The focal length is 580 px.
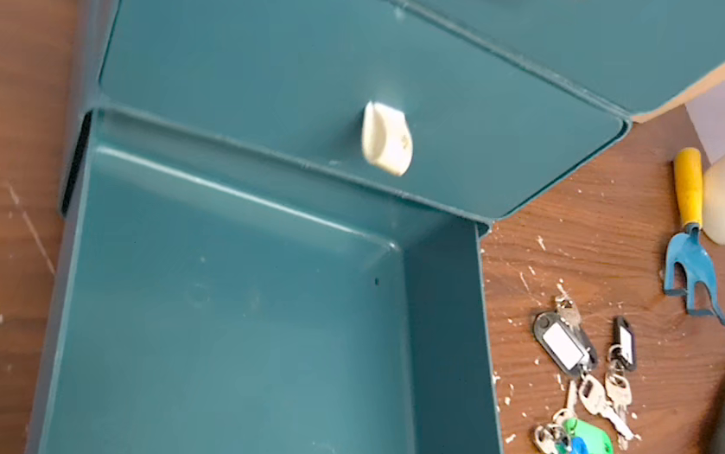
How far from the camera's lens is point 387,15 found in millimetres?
182

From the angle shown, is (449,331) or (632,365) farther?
(632,365)

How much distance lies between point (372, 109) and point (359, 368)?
5.18 inches

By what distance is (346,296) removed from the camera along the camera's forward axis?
1.002 feet

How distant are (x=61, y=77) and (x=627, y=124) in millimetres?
251

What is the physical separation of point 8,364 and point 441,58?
188 mm

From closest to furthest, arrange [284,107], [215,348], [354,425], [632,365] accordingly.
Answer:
1. [284,107]
2. [215,348]
3. [354,425]
4. [632,365]

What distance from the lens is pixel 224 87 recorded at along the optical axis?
0.20 m

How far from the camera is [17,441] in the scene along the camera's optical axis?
0.20 metres

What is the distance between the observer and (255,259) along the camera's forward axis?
0.28 m

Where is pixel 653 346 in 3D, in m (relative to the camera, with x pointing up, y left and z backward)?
(-0.095, -0.238, -0.484)

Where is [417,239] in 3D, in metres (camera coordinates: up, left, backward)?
(-0.009, -0.030, -0.329)

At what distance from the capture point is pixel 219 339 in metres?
0.26

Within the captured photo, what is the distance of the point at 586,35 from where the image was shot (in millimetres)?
200

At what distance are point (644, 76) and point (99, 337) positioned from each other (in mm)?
224

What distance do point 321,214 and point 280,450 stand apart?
12.0 centimetres

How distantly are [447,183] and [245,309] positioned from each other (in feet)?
0.35

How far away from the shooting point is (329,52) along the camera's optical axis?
19.1 cm

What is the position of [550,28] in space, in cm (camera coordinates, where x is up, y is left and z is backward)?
(5.6, -5.8, -19.5)

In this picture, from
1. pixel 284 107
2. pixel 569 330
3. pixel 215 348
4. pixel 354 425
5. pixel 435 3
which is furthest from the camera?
pixel 569 330

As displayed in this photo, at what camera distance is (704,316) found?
556 mm

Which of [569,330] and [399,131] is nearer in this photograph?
[399,131]

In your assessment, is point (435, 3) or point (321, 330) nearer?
point (435, 3)
